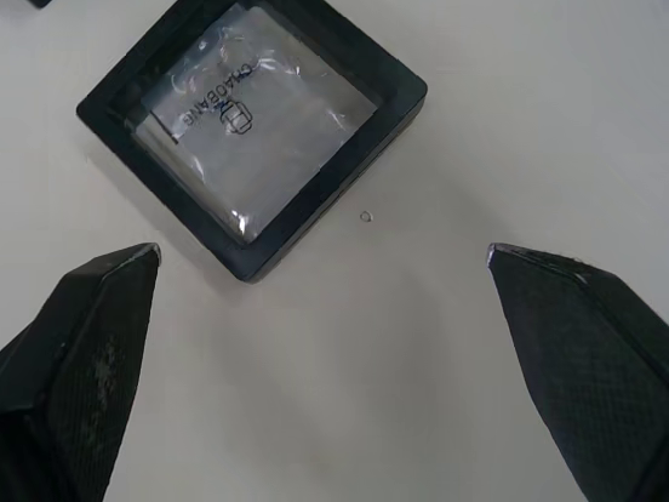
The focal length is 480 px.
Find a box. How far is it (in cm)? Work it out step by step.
Pixel: (252, 102)
Edge pixels: (161, 200), (339, 14)
Span in pixels = √((339 - 161)² + (200 - 14)²) = 257 px
Physical span ≈ 7.0 cm
Distance from the camera = focal length × physical span / span in pixels = 480 × 7.0 / 257 = 13.1 cm
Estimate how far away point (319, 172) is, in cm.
12.5
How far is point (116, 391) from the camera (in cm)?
7.4
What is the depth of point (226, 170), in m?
0.14
